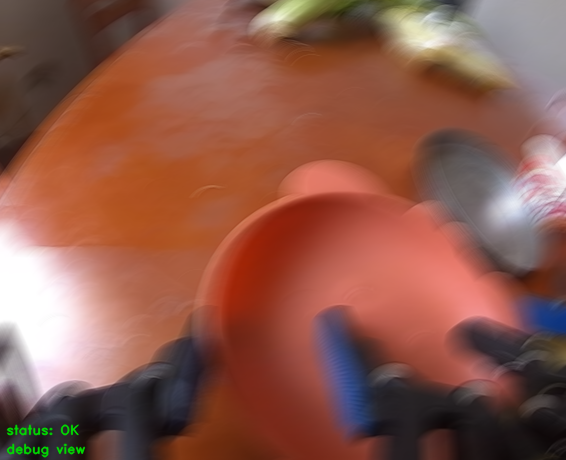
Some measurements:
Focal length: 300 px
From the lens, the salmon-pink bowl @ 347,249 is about 0.15 metres away.
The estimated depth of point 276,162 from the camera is 0.19 metres.
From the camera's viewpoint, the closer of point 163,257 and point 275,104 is point 163,257.
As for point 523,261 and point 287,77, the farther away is point 287,77.
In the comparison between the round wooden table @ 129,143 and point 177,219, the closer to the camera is point 177,219.
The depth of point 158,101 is 0.21 metres.
